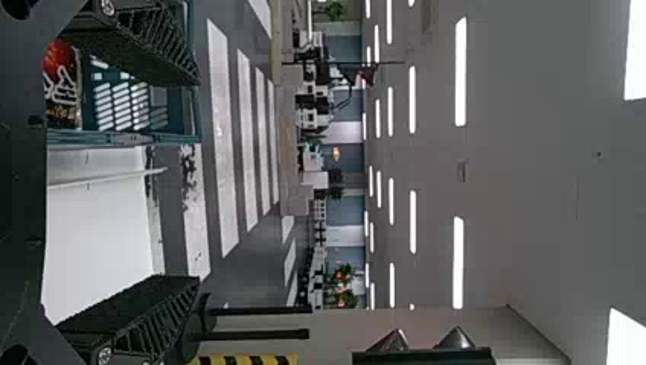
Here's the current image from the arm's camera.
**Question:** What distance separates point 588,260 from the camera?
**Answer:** 207.5 cm or so.

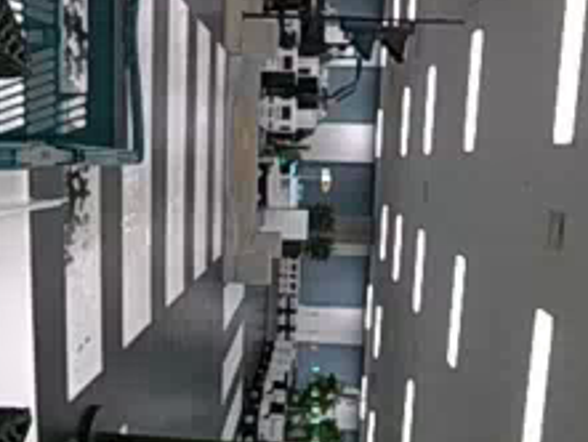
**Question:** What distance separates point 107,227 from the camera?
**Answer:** 288.9 cm or so.

